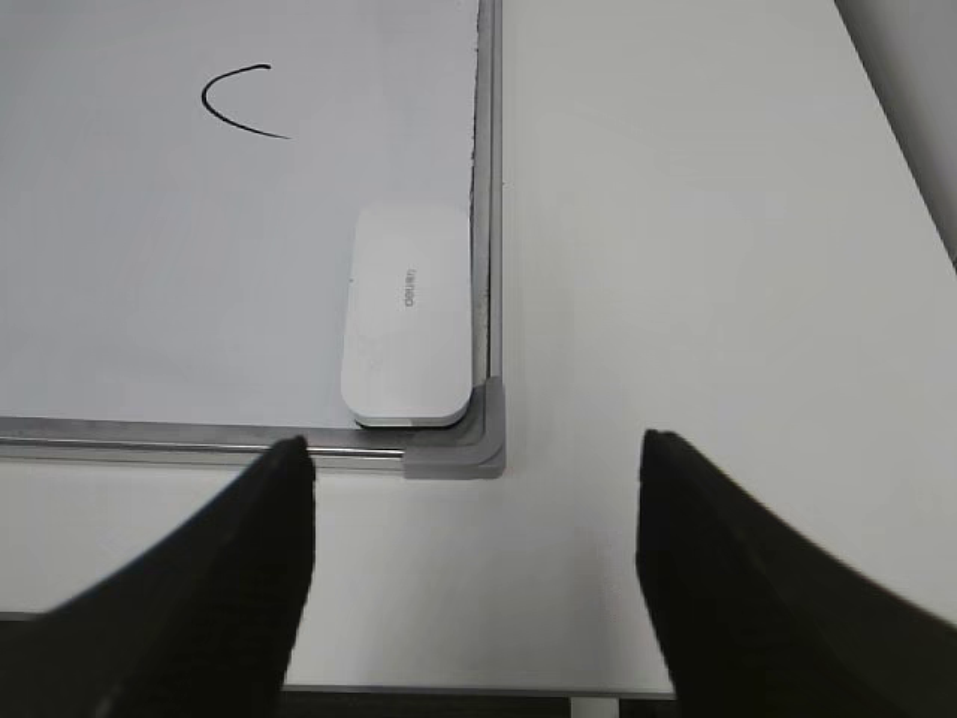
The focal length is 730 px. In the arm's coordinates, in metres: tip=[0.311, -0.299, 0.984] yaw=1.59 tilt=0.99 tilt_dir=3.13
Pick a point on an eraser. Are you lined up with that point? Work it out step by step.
Eraser: at (407, 314)
Where the gripper would land if lowered straight down: (443, 671)
Offset right in the picture ≈ -0.022 m
Offset up in the picture ≈ 0.170 m
Picture right, in the arm's axes = (cos(yaw), sin(yaw)) = (cos(1.59), sin(1.59)) = (-0.019, 1.000)
Picture up, in the arm's axes = (-sin(yaw), cos(yaw)) = (-1.000, -0.019)
Move = offset right × picture right + offset up × picture up = -0.022 × (-0.019, 1.000) + 0.170 × (-1.000, -0.019) = (-0.170, -0.025) m
Target = tip + move = (0.311, -0.299) + (-0.170, -0.025) = (0.141, -0.324) m
Distance to move = √((-0.170)² + (-0.025)²) = 0.172 m
Lined up (within 0.02 m)? 0.172 ≥ 0.02, so no
